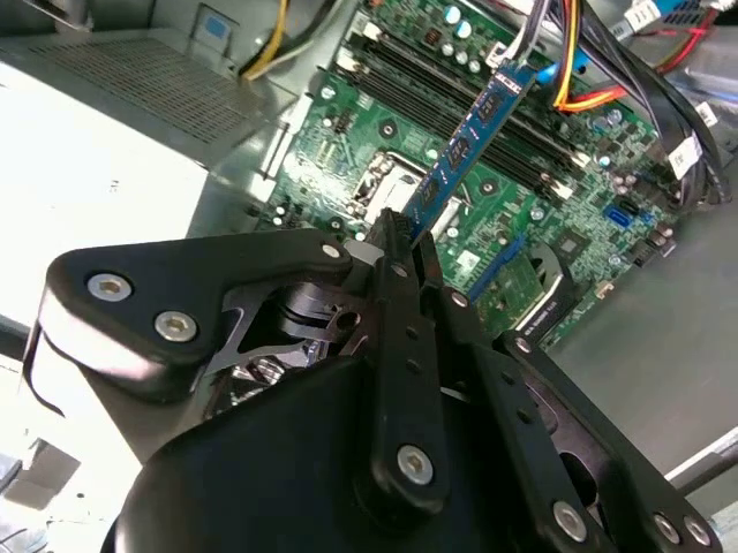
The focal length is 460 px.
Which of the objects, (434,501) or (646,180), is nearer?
(434,501)

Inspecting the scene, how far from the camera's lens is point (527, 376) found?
114 millimetres

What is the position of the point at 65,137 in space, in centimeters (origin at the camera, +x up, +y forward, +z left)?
(4.7, 15.9, 10.6)

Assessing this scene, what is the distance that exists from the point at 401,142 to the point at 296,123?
6.9cm

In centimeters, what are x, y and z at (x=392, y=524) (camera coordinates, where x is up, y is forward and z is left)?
(-3.4, 6.2, -0.3)

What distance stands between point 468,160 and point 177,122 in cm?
11.3

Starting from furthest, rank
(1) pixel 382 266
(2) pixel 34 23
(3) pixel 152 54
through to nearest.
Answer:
(3) pixel 152 54, (2) pixel 34 23, (1) pixel 382 266

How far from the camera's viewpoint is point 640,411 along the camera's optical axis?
25.6cm

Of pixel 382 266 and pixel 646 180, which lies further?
pixel 646 180

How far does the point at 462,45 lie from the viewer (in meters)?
0.254

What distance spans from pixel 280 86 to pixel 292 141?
0.111 ft

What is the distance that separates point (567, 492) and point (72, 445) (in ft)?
0.280

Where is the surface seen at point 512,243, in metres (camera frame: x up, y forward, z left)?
(0.020, 0.309, -0.098)

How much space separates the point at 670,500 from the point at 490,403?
40 millimetres

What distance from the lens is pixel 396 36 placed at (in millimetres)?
248

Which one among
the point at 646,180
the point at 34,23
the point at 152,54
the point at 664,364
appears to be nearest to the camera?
the point at 34,23

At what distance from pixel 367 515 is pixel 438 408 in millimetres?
23

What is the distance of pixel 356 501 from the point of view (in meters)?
0.064

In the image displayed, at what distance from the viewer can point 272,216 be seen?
324mm

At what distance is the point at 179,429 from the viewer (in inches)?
2.82

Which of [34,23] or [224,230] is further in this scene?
[224,230]

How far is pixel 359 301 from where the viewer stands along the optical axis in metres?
0.119

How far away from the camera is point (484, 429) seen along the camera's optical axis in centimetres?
8.6
